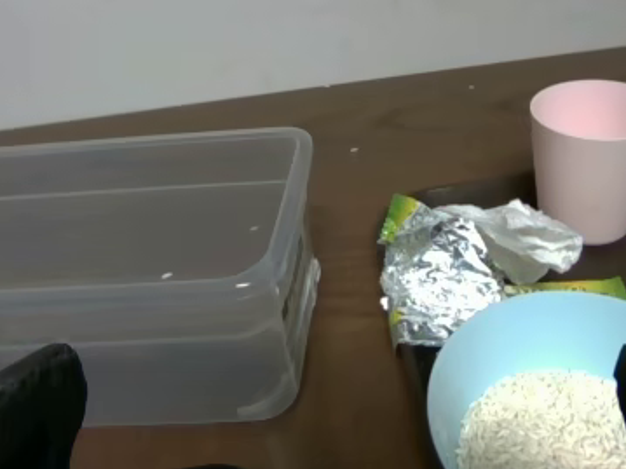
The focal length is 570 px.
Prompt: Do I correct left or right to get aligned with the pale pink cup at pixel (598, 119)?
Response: right

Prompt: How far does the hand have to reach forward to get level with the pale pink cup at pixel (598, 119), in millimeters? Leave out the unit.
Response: 264

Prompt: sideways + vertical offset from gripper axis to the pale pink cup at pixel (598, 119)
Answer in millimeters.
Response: 155 right; 55 down

